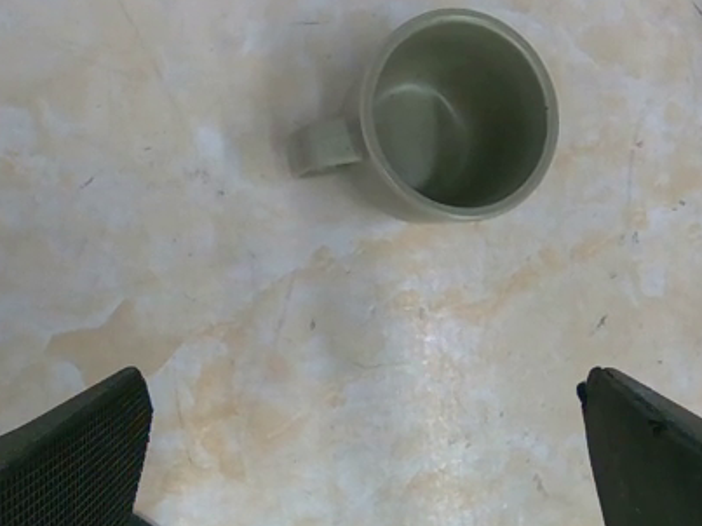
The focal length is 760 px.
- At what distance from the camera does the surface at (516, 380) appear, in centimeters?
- 29.6 centimeters
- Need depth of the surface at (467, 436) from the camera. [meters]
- 0.289 meters
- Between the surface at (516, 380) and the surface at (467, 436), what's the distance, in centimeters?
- 3.0 centimeters
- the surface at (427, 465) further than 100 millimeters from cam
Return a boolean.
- True
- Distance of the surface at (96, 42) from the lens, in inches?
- 10.1 inches
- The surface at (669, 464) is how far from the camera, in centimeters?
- 10.5 centimeters
